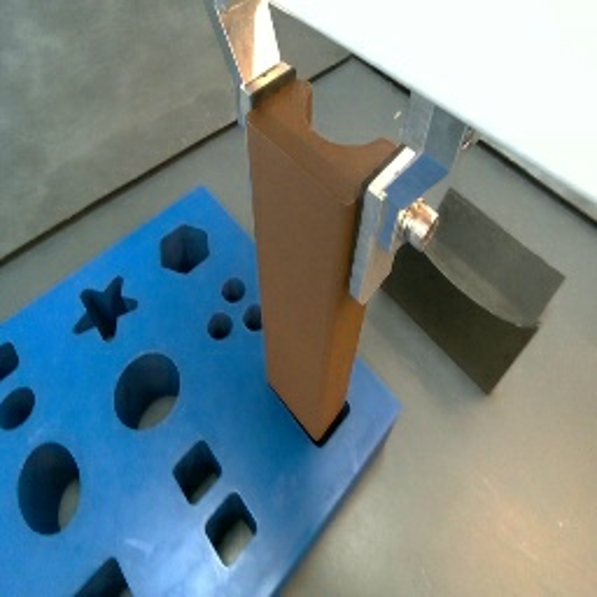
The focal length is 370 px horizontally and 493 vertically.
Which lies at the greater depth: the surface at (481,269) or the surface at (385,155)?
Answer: The surface at (481,269)
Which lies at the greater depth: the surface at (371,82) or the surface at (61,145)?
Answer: The surface at (371,82)
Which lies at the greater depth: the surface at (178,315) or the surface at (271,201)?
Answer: The surface at (178,315)
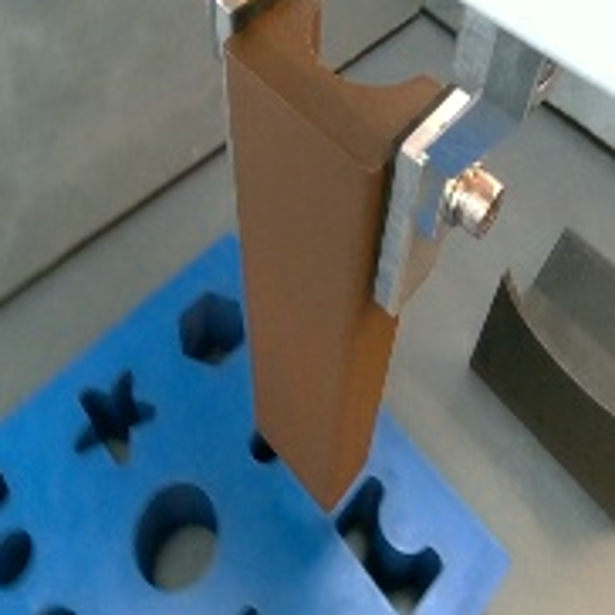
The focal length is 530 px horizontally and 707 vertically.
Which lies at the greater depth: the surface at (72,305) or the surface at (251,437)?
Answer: The surface at (72,305)
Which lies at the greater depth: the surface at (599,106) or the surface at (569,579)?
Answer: The surface at (599,106)
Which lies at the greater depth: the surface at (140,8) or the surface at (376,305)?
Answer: The surface at (140,8)
